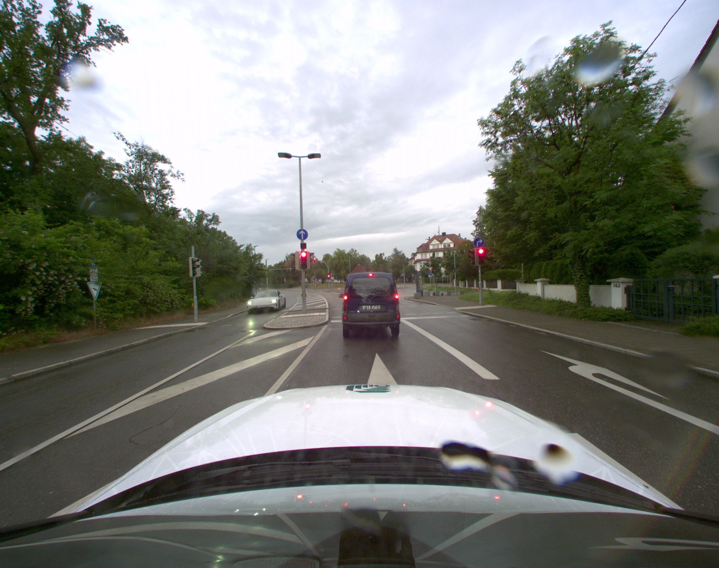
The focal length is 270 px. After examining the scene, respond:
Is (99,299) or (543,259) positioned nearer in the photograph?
(99,299)

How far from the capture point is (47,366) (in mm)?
5815

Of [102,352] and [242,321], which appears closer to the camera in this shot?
[102,352]

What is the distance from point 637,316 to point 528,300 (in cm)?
448

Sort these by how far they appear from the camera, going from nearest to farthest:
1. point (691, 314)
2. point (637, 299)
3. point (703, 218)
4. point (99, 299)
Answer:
point (691, 314)
point (637, 299)
point (99, 299)
point (703, 218)

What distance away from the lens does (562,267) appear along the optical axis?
38.6ft

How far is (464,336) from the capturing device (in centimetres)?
739

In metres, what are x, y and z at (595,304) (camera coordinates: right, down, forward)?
(8.25, 0.77, 9.60)

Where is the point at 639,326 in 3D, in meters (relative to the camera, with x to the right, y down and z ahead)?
(7.42, 1.17, 7.26)

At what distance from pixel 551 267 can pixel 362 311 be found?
1012 centimetres

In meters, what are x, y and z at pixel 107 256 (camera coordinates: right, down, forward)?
(-10.17, -1.02, 10.66)

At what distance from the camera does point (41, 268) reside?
8578 millimetres

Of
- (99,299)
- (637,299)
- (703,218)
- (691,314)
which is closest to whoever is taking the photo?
(691,314)

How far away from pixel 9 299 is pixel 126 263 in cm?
538

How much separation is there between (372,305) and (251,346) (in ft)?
11.1

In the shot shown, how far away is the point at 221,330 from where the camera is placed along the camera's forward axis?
34.0 feet

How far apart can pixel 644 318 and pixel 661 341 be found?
321 centimetres

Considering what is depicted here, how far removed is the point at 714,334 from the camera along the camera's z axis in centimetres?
566

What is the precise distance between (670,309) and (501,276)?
2935 centimetres

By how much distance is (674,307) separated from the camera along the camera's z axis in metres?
8.21

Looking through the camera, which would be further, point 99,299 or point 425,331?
point 99,299

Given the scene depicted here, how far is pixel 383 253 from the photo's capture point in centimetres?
7868

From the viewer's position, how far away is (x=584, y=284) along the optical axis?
941 cm
